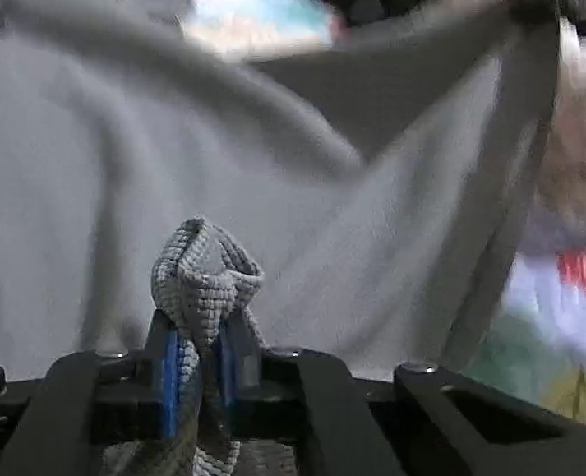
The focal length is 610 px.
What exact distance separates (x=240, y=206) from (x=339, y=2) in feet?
1.184

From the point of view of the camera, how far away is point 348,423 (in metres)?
0.080

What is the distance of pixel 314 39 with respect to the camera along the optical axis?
1.801 feet

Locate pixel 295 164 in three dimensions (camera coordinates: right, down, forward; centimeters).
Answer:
(0.2, -4.3, 36.0)

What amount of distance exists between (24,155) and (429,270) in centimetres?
22.1

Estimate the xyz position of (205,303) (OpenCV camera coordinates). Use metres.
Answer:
(-0.018, 0.014, 0.126)

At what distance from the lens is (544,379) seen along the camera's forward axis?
0.293 m

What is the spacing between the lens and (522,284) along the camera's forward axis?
1.125 ft

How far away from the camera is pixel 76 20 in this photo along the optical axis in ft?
1.361

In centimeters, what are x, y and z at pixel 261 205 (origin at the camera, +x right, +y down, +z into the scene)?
(-1.7, -1.7, 33.2)

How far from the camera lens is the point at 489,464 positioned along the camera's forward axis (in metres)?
0.070

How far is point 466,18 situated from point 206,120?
6.65 inches

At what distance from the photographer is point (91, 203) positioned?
0.988 ft

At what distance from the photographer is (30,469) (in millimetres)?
65

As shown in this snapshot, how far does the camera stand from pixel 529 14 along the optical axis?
29.0 cm
